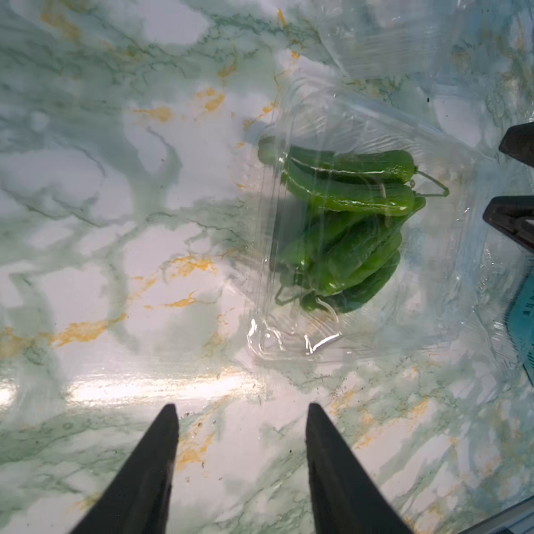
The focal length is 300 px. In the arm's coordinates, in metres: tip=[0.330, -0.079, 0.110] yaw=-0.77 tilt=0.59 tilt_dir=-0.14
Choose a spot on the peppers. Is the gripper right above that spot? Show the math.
Peppers: pixel (345, 216)
Going straight down, the gripper lands at: (157, 319)
Error right in the picture ≈ 0.111 m
Error up in the picture ≈ 0.058 m
Picture right, in the arm's axes = (cos(yaw), sin(yaw)) = (cos(-0.77), sin(-0.77)) = (0.718, -0.696)
Picture up, in the arm's axes = (-sin(yaw), cos(yaw)) = (0.696, 0.718)
Move = error right × picture right + error up × picture up = 0.111 × (0.718, -0.696) + 0.058 × (0.696, 0.718) = (0.120, -0.036) m
Target = tip + move = (0.330, -0.079) + (0.120, -0.036) = (0.450, -0.115) m
Distance to move = √(0.120² + (-0.036)²) = 0.125 m
Lined up (within 0.02 m)? 0.125 ≥ 0.02, so no
